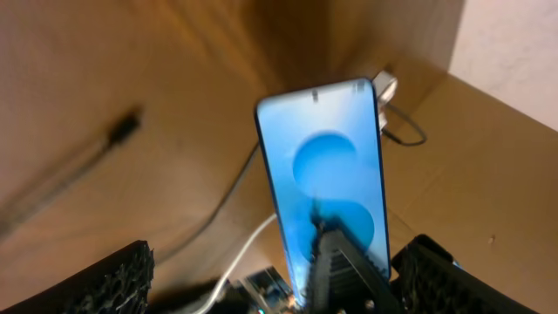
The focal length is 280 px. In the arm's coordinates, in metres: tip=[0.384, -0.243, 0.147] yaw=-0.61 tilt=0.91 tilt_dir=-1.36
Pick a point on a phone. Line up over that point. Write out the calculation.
Phone: at (316, 122)
Going straight down, the gripper lands at: (88, 43)
Offset right in the image: about 0.074 m
Offset up in the image: about -0.034 m
Image right, in the arm's axes = (cos(yaw), sin(yaw)) = (cos(-0.61), sin(-0.61)) = (0.820, -0.573)
Image up, in the arm's axes = (-sin(yaw), cos(yaw)) = (0.573, 0.820)
Move = offset right * image right + offset up * image up = 0.074 * (0.820, -0.573) + (-0.034) * (0.573, 0.820) = (0.041, -0.070) m
Goal = tip + move = (0.384, -0.243) + (0.041, -0.070) = (0.425, -0.313) m
Length of the move = sqrt(0.041^2 + (-0.070)^2) = 0.081 m
Already lined up (within 0.02 m)? 0.081 >= 0.02, so no
